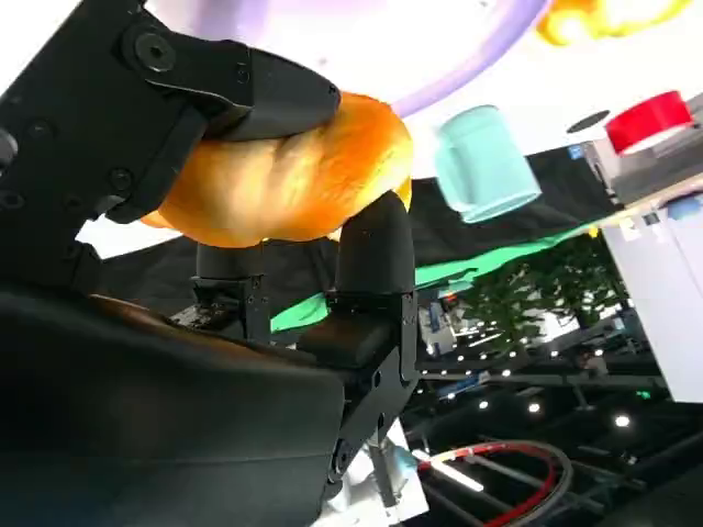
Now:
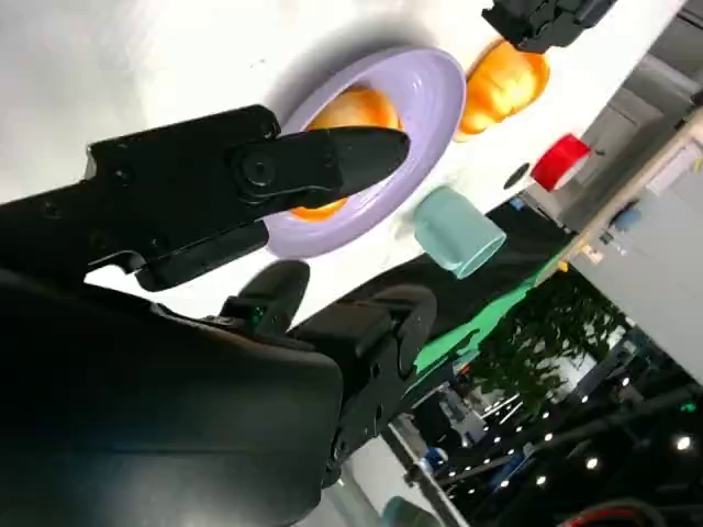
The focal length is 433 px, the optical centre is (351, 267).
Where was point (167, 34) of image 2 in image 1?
out of view
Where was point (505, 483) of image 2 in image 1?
[451, 396]
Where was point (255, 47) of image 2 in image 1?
out of view
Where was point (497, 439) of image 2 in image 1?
[460, 358]
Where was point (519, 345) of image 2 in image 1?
[515, 287]
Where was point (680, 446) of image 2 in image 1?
[618, 422]
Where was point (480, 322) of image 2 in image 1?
[480, 263]
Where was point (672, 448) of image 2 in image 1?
[611, 421]
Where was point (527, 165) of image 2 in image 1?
[606, 113]
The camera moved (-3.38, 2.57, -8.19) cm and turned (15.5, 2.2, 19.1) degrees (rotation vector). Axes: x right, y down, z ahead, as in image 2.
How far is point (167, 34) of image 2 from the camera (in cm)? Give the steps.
In image 1: out of view, so can't triangulate
Depth: about 18.3 cm
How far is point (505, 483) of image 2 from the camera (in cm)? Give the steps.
In image 1: (451, 396)
Lens distortion: small
With the camera's turn undone = (451, 396) rotated by (-15.5, -2.2, -19.1) degrees = (505, 490)
Disparity in y = 490 - 483 = 7 px, too small to triangulate
Depth: about 471.3 cm
